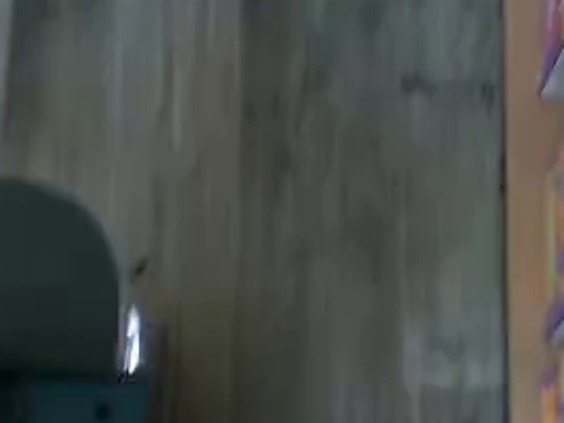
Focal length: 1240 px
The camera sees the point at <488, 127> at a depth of 110.1 centimetres.
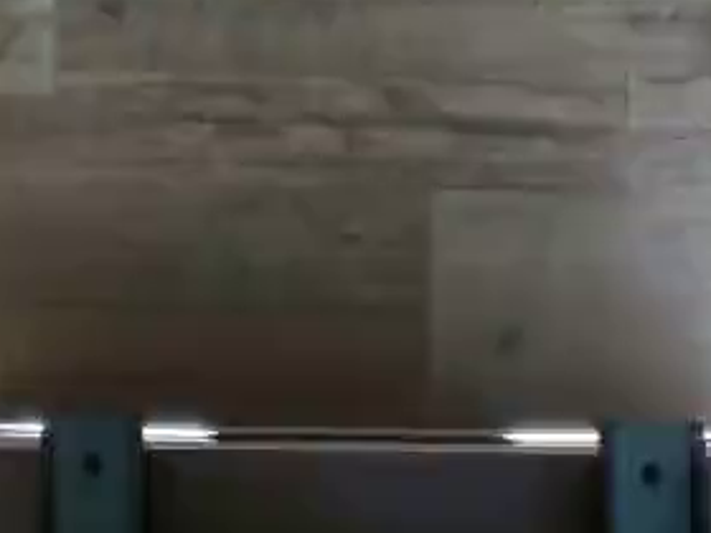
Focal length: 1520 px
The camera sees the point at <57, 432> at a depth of 64.2 centimetres.
